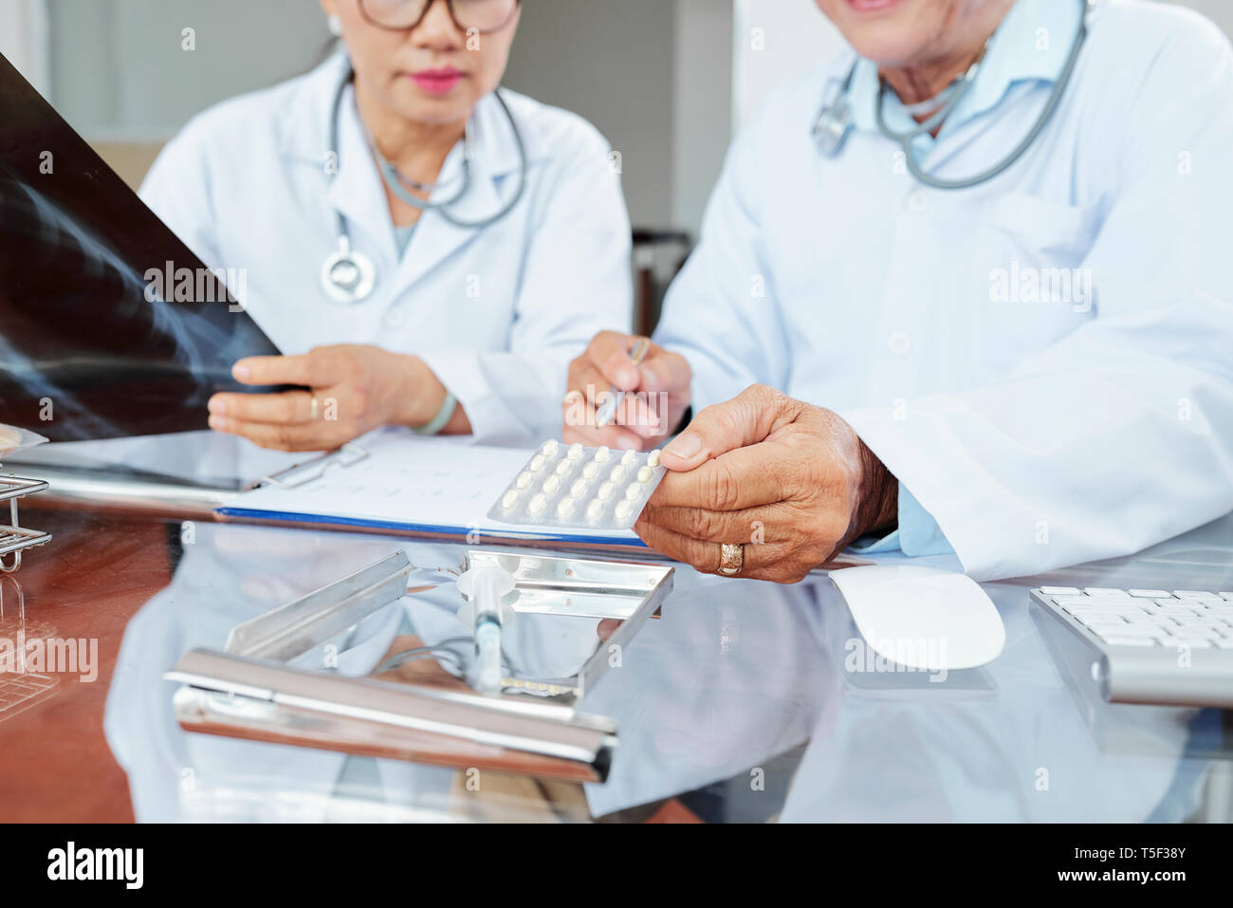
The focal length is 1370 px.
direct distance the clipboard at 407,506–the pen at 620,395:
18.2 cm
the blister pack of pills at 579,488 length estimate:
8.8 cm
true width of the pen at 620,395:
0.9 cm
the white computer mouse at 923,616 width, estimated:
4.8 cm
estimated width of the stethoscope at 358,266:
17.3 cm
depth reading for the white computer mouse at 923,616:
65.7 cm
